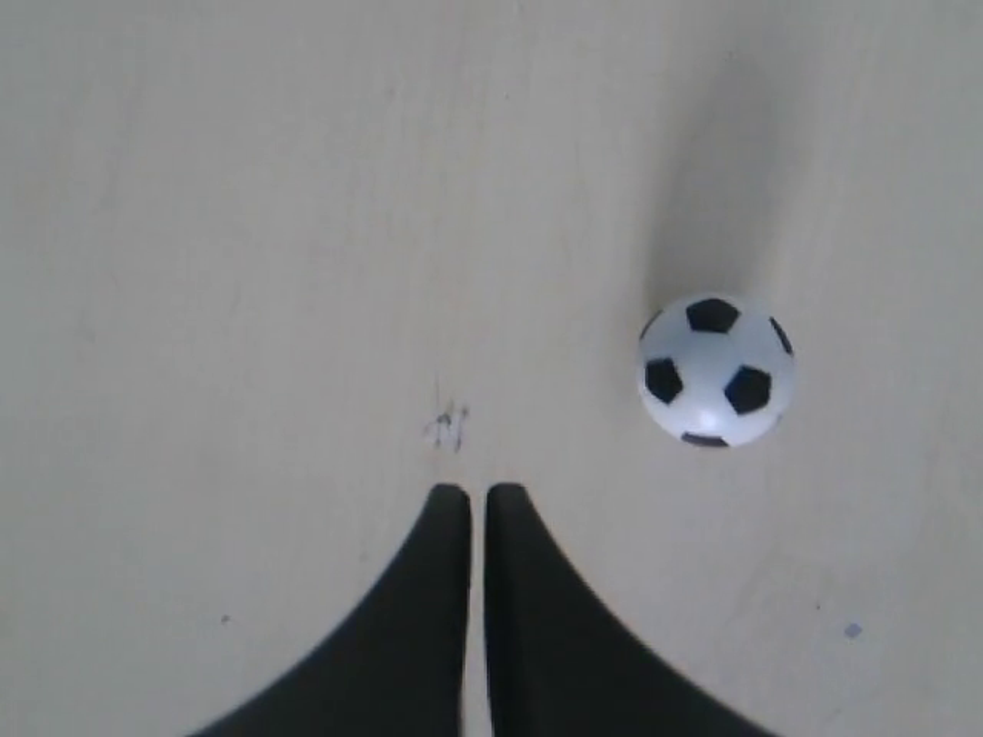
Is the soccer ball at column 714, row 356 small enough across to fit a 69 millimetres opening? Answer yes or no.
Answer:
yes
